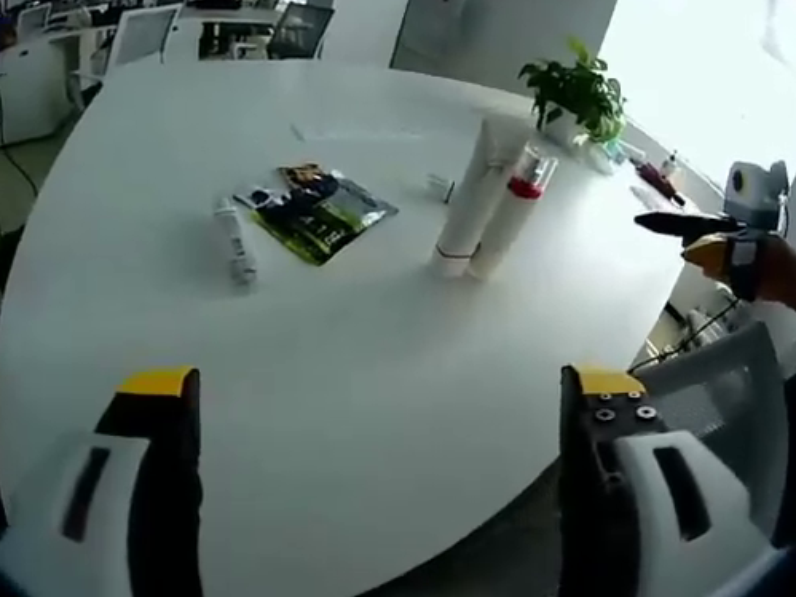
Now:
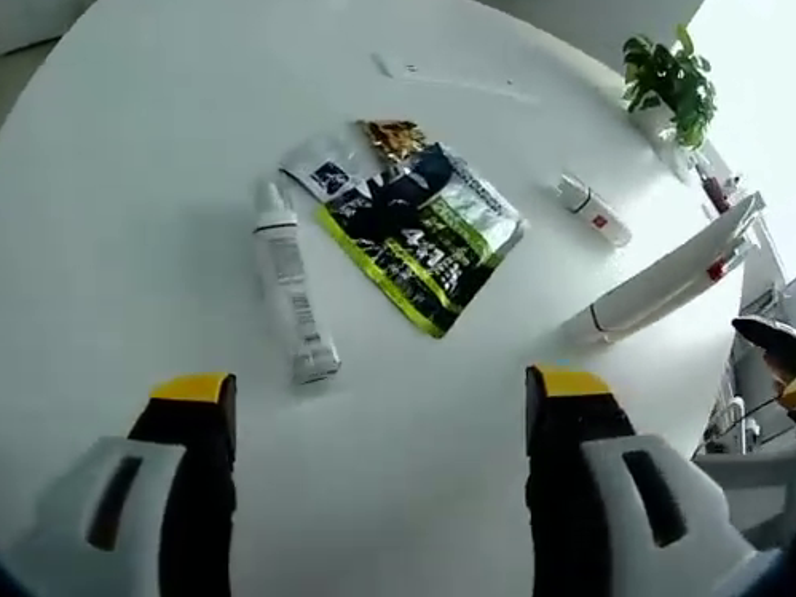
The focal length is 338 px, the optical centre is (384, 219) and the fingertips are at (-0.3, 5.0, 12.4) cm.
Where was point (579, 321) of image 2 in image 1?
[432, 255]
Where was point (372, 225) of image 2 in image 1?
[283, 218]
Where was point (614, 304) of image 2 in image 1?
[445, 231]
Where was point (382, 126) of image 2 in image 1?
[294, 168]
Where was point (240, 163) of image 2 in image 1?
[201, 190]
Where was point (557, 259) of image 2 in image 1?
[421, 228]
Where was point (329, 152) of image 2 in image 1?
[258, 184]
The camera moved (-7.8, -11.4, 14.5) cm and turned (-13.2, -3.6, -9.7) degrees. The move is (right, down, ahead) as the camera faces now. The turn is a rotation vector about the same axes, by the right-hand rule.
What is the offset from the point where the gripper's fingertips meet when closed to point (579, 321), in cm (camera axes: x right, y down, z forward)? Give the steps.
Match in image 1: (432, 255)
Lens distortion: too large to triangulate
Depth ≈ 22.4 cm
Right of the camera ≈ 15.3 cm
Down from the camera ≈ 8.1 cm
Offset = (right, down, depth) − fingertips = (15.3, 8.1, 22.4) − (-0.3, 5.0, 12.4) = (15.6, 3.1, 10.0) cm
Between the fingers? no
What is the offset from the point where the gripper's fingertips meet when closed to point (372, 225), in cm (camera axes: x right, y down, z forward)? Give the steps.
Match in image 1: (283, 218)
Lens distortion: small
Corrected for the turn = (283, 218) rotated by (13.2, 3.6, 9.7) degrees = (311, 124)
Disparity in y = 124 − 225 = -101 px
Pixels from centre = 124 − 219 = -95 px
Depth = (focal length × move down − pixels from centre × move ahead) / disparity = (338 × (-11.4) − (-95) × 14.5) / (-101) = (-3853.2 − (-1377.5)) / (-101) = -2475.7 / (-101) = 24.5 cm
Right of the camera = (x − centre x) × depth / focal length = (372 − 384) × 24.5 / 338 = -0.9 cm
Down from the camera = (y − centre y) × depth / focal length = (225 − 219) × 24.5 / 338 = 0.4 cm
Offset = (right, down, depth) − fingertips = (-0.9, 0.4, 24.5) − (-0.3, 5.0, 12.4) = (-0.6, -4.6, 12.1) cm
Between the fingers? no
